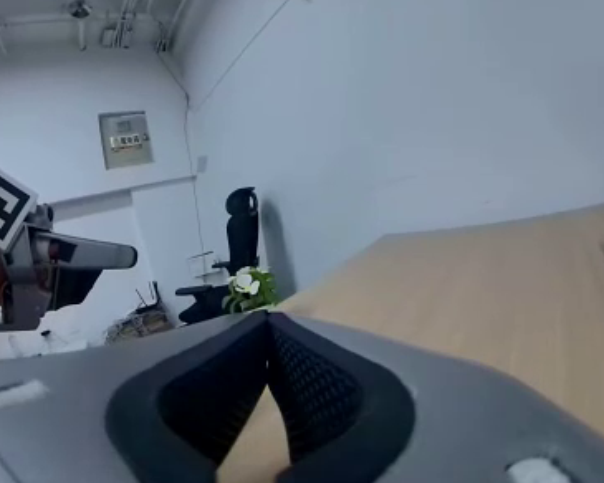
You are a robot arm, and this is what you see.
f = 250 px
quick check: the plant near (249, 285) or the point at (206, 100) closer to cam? The plant near (249, 285).
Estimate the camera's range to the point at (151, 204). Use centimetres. 198.4 centimetres.
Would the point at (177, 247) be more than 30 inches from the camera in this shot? Yes.
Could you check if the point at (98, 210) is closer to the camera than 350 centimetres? Yes.
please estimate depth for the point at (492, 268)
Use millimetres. 509 millimetres.
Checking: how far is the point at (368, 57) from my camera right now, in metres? 0.881 metres.
